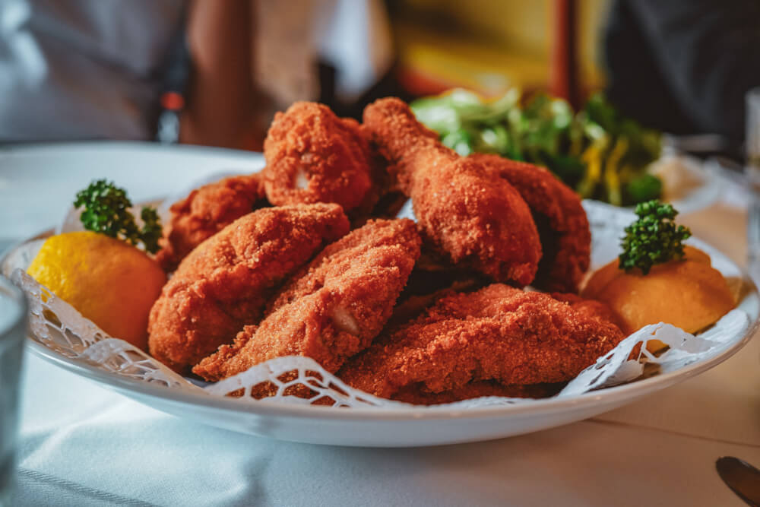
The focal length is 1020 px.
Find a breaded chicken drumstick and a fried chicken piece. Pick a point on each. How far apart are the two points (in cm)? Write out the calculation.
Breaded chicken drumstick: pixel (456, 198), depth ≈ 45.0 cm
Fried chicken piece: pixel (483, 345), depth ≈ 41.2 cm
Offset across the image ≈ 6.2 cm
Depth offset = 45.0 − 41.2 = 3.8 cm
Distance = √(offset across the image² + depth offset²) = √(6.2² + 3.8²) = 7.3 cm
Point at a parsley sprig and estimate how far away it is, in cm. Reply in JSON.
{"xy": [117, 215], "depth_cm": 50.1}
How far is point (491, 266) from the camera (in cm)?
45.1
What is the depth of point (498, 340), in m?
0.413
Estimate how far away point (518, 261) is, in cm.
45.1
